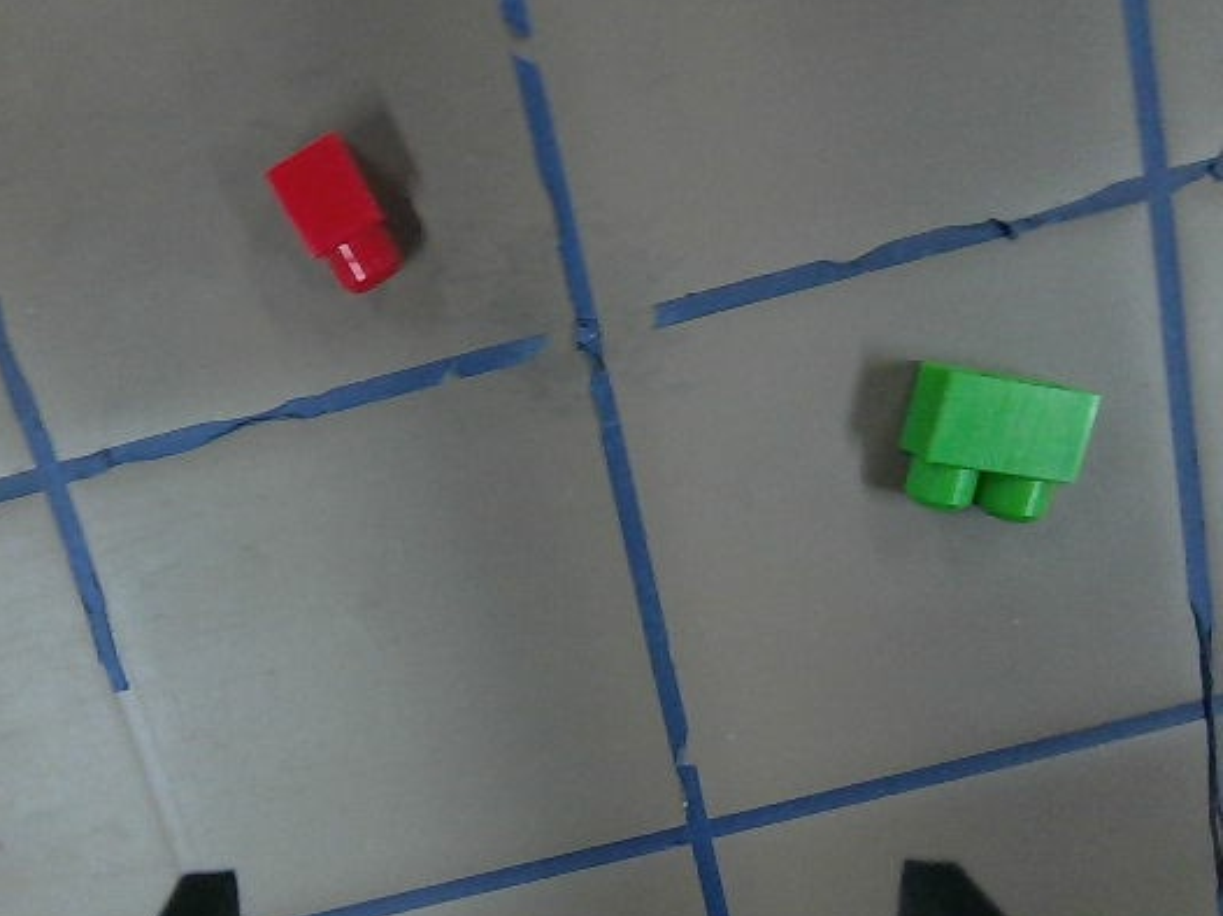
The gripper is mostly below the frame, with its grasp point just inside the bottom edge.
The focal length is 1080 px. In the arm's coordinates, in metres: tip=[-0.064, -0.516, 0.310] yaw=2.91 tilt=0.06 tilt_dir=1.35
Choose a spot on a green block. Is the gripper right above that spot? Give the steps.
Green block: at (987, 438)
Where the gripper would land: (512, 509)
Error right in the image ≈ 0.188 m
Error up in the image ≈ 0.031 m
Image right, in the arm's axes = (cos(yaw), sin(yaw)) = (cos(2.91), sin(2.91)) = (-0.973, 0.230)
Image up, in the arm's axes = (-sin(yaw), cos(yaw)) = (-0.230, -0.973)
Move = error right × image right + error up × image up = 0.188 × (-0.973, 0.230) + 0.031 × (-0.230, -0.973) = (-0.190, 0.013) m
Target = tip + move = (-0.064, -0.516) + (-0.190, 0.013) = (-0.254, -0.503) m
Length of the move = √((-0.190)² + 0.013²) = 0.190 m
Lined up (within 0.02 m)? 0.190 ≥ 0.02, so no
